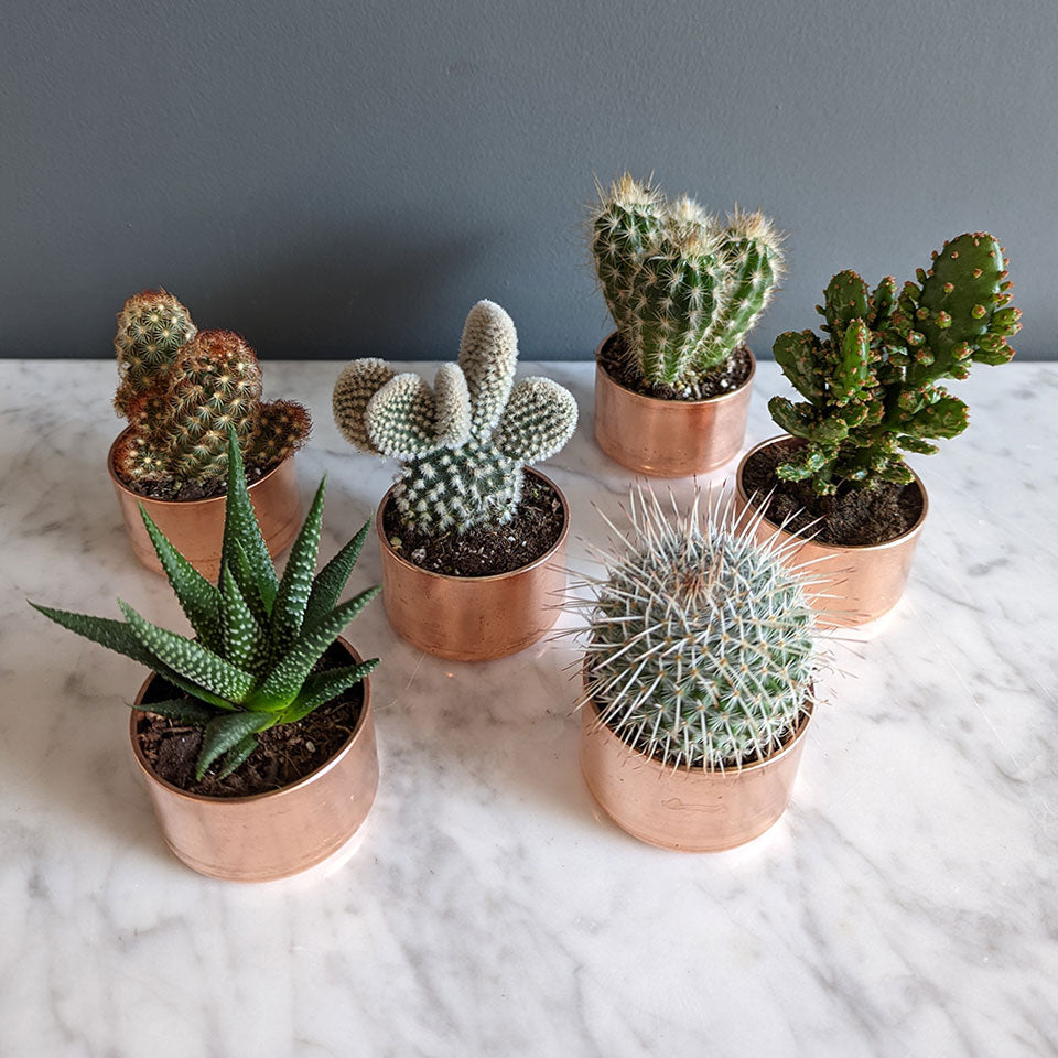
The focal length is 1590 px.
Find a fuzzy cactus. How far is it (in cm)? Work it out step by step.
Pixel: (698, 637)
Edge pixels: (651, 492), (729, 767)
Size in the image = √((729 − 651)² + (767 − 492)²) = 286 px
True size ≈ 8.5 cm
Depth = focal length × true size / size in the image = 1590 × 8.5 / 286 = 47.3 cm
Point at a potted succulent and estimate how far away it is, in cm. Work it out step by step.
Pixel: (250, 702)
Edge pixels: (230, 431), (263, 877)
Size in the image = √((263 − 230)² + (877 − 431)²) = 447 px
True size ≈ 13.5 cm
Depth = focal length × true size / size in the image = 1590 × 13.5 / 447 = 48.0 cm
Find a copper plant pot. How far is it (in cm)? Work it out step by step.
Pixel: (270, 813)
Edge pixels: (162, 835), (376, 785)
Size in the image = √((376 − 162)² + (835 − 785)²) = 220 px
True size ≈ 6.6 cm
Depth = focal length × true size / size in the image = 1590 × 6.6 / 220 = 47.7 cm
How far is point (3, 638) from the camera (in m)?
0.564
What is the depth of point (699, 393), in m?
0.623
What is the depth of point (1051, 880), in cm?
49.8
